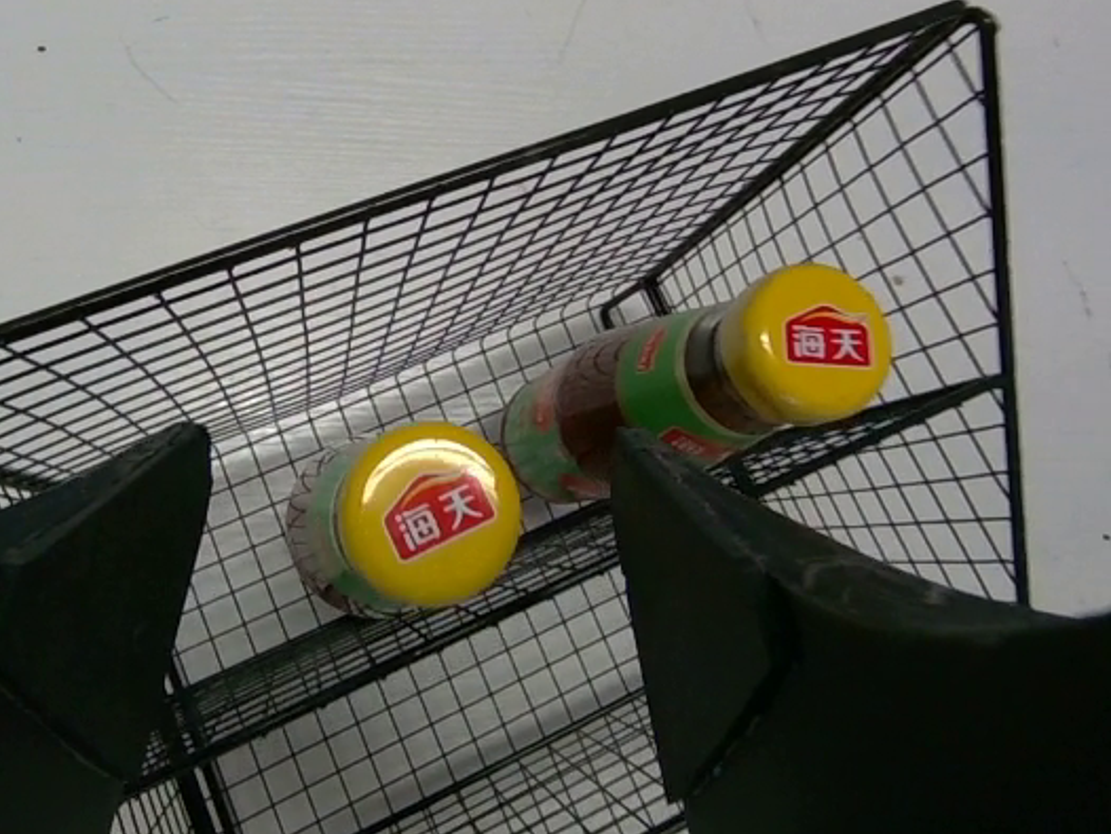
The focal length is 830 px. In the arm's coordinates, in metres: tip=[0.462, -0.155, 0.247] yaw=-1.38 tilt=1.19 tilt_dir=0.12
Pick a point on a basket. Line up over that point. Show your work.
Basket: pixel (478, 723)
Where the gripper would land: (405, 443)
Gap right in the picture ≈ 0.063 m
Gap up in the picture ≈ -0.077 m
Picture right, in the arm's axes = (cos(yaw), sin(yaw)) = (cos(-1.38), sin(-1.38)) = (0.190, -0.982)
Picture up, in the arm's axes = (-sin(yaw), cos(yaw)) = (0.982, 0.190)
Move = gap right * picture right + gap up * picture up = 0.063 * (0.190, -0.982) + (-0.077) * (0.982, 0.190) = (-0.064, -0.076) m
New position = tip + move = (0.462, -0.155) + (-0.064, -0.076) = (0.398, -0.231) m
Distance to move = sqrt((-0.064)^2 + (-0.076)^2) = 0.099 m
Lined up to begin with (within 0.02 m)? 0.099 >= 0.02, so no
